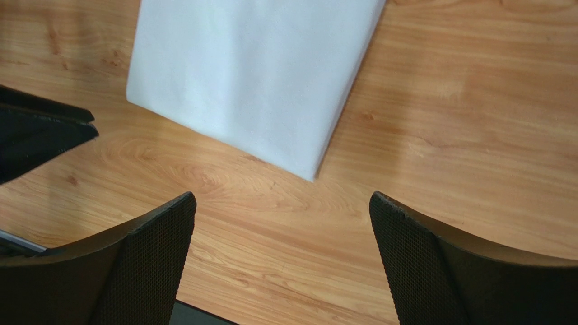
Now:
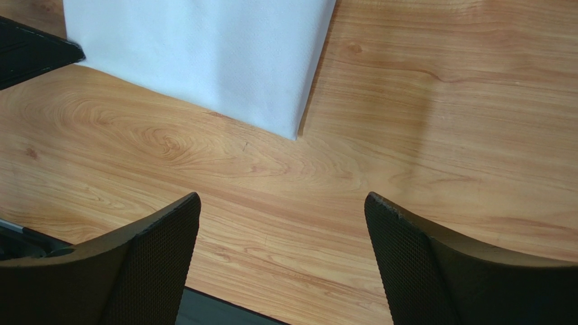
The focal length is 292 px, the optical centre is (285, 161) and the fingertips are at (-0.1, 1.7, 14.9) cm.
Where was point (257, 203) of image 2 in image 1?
[278, 234]
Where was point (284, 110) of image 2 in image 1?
[307, 157]
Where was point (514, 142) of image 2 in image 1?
[487, 195]
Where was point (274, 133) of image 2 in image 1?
[297, 176]
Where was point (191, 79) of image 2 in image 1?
[234, 127]
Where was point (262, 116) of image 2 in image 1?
[288, 161]
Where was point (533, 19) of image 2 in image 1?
[496, 107]
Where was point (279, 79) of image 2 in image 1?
[306, 135]
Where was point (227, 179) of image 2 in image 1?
[254, 212]
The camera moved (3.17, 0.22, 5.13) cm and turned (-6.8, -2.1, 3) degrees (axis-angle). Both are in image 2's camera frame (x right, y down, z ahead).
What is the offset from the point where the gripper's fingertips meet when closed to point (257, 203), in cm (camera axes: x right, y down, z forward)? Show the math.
In image 1: (278, 234)
Lens distortion: small
Corrected for the turn = (278, 234) rotated by (6.8, 2.1, -3) degrees = (292, 198)
Disparity in x = 292 - 257 = 35 px
Pixels from centre = 292 - 285 = 7 px
Depth = (focal length * move right - pixels from centre * move ahead) / disparity = (292 * 3.17 - 7 * 5.13) / 35 = (925.64 - 35.91) / 35 = 889.73 / 35 = 25.4 cm
Right of the camera = (x - centre x) * depth / focal length = (257 - 285) * 25.4 / 292 = -2.4 cm
Down from the camera = (y - centre y) * depth / focal length = (203 - 161) * 25.4 / 292 = 3.7 cm
Offset = (right, down, depth) - fingertips = (-2.4, 3.7, 25.4) - (-0.1, 1.7, 14.9) = (-2.3, 2.0, 10.5) cm
Would the fingertips close on that exact spot? no
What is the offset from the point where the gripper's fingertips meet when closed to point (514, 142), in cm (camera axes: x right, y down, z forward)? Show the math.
In image 1: (487, 195)
Lens distortion: small
Corrected for the turn = (487, 195) rotated by (6.8, 2.1, -3) degrees = (503, 150)
Disparity in x = 503 - 514 = -11 px
Pixels from centre = 503 - 285 = 218 px
Depth = (focal length * move right - pixels from centre * move ahead) / disparity = (292 * 3.17 - 218 * 5.13) / (-11) = (925.64 - 1118.34) / (-11) = -192.7 / (-11) = 17.5 cm
Right of the camera: about 13.9 cm
Down from the camera: about -1.1 cm
Offset = (right, down, depth) - fingertips = (13.9, -1.1, 17.5) - (-0.1, 1.7, 14.9) = (14.0, -2.8, 2.6) cm
Would the fingertips close on that exact spot? no
